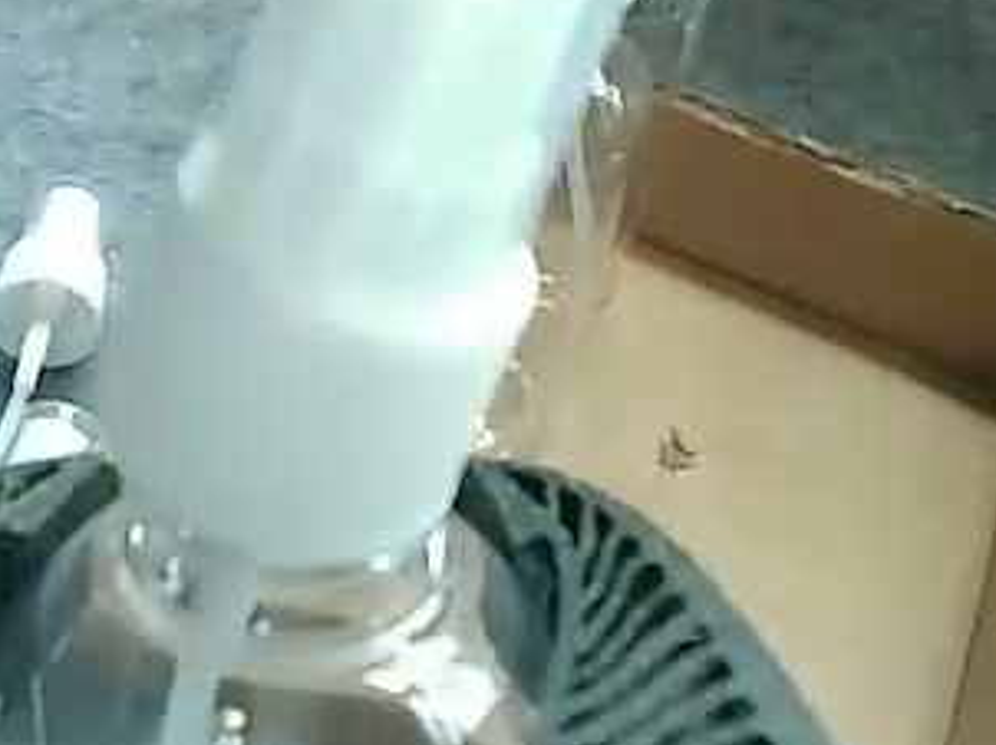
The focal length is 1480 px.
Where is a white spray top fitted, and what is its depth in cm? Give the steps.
Position in the image: (334, 285)
Endpoints: (225, 105), (529, 232)
Span in the image = sqrt((529 - 225)**2 + (232 - 105)**2) = 329 px
True span ~ 2.1 cm
Depth = focal length * true span / span in the image = 1480 * 2.1 / 329 = 9.4 cm
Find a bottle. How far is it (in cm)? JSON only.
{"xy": [262, 680], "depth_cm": 10.2}
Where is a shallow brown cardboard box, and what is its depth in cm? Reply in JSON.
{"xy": [885, 370], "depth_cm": 32.5}
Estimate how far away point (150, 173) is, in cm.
34.6
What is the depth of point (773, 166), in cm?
32.2
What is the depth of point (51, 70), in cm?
36.8
